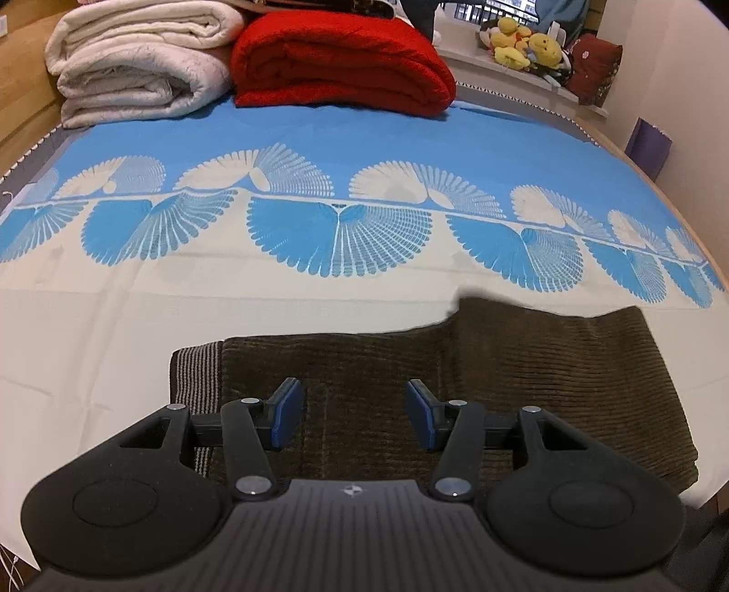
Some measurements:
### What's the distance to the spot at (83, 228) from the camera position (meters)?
0.394 m

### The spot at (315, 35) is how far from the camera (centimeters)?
56.7 cm

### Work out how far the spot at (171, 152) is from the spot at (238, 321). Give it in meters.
0.464 m

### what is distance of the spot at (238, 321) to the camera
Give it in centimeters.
32.3 cm

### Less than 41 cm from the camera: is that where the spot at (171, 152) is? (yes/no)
no

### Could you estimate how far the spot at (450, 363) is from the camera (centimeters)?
30.7 cm

